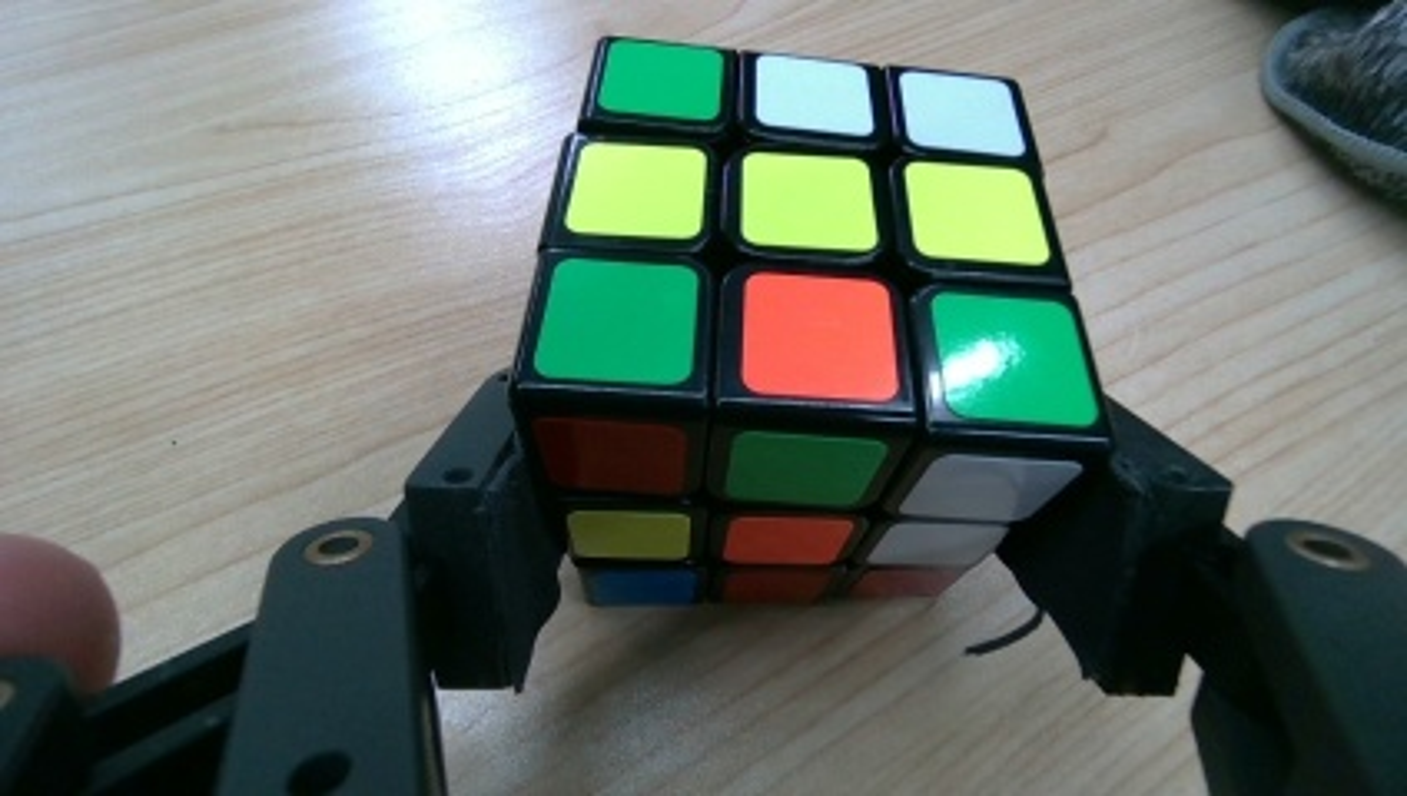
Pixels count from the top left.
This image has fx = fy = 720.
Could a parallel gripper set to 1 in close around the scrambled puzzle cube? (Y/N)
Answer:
N
